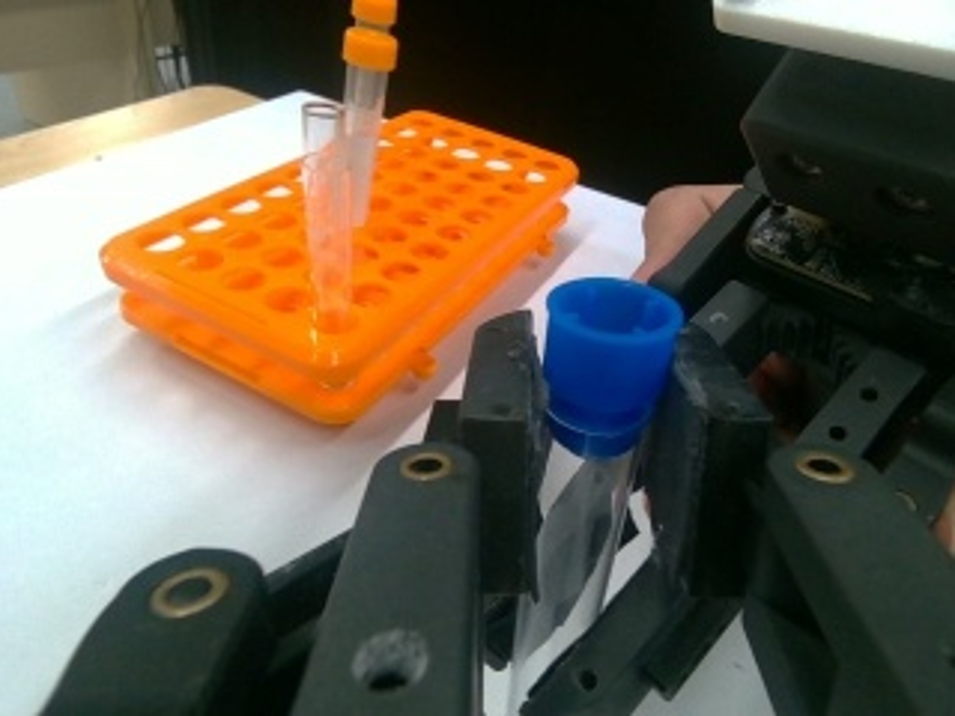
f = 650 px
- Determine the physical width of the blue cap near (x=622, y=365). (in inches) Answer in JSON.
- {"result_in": 0.7}
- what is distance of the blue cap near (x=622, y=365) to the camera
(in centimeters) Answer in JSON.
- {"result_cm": 8.5}
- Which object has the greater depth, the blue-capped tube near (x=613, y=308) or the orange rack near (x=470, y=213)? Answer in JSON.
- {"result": "orange rack"}
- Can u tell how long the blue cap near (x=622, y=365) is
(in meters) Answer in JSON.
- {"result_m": 0.026}
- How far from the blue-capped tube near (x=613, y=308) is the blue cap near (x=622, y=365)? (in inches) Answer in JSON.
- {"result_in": 0.6}
